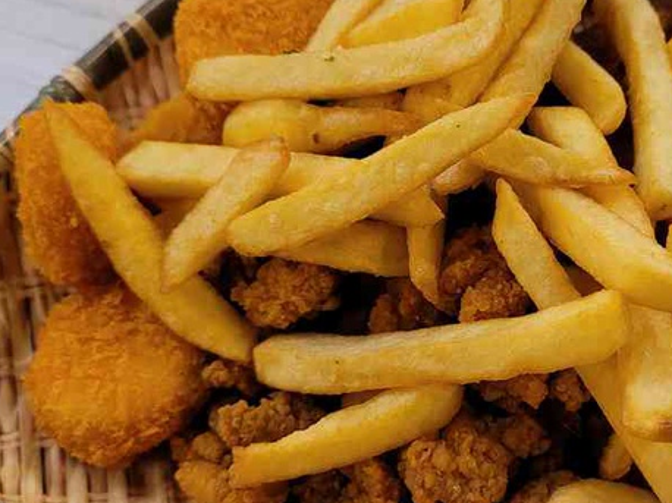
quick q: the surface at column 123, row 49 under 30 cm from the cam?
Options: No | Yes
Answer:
No
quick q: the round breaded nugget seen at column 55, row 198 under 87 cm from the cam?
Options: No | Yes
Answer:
Yes
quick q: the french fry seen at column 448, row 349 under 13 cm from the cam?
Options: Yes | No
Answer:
No
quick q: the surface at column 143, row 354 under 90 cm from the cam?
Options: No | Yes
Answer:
Yes
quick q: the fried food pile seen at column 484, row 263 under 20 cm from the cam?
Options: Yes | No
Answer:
No
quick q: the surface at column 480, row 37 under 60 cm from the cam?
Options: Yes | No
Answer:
Yes
